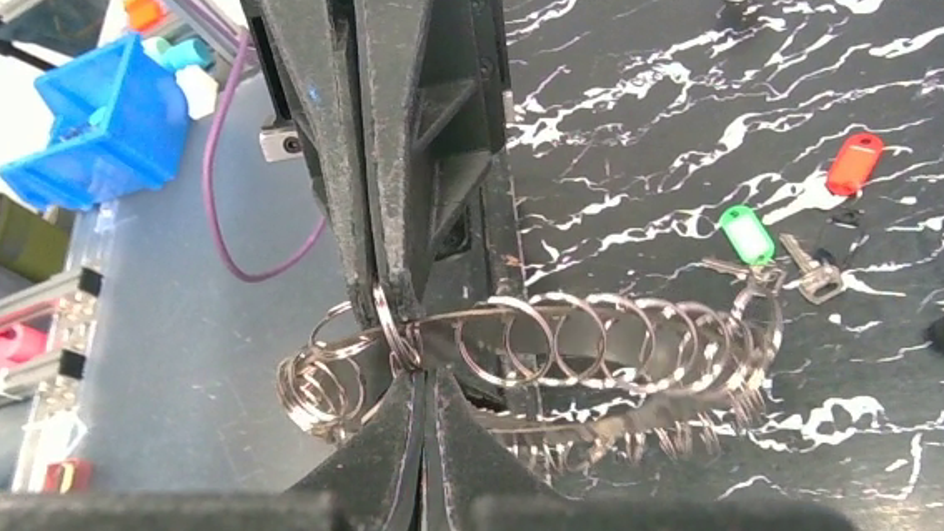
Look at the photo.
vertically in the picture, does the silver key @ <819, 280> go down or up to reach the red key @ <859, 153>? up
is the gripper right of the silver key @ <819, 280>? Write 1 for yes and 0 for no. 0
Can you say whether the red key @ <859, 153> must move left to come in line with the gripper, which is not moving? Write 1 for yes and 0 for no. 1
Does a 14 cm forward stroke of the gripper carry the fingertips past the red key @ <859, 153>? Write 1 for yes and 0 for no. 0
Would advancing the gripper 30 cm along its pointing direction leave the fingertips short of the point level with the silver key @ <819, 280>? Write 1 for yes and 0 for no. 0
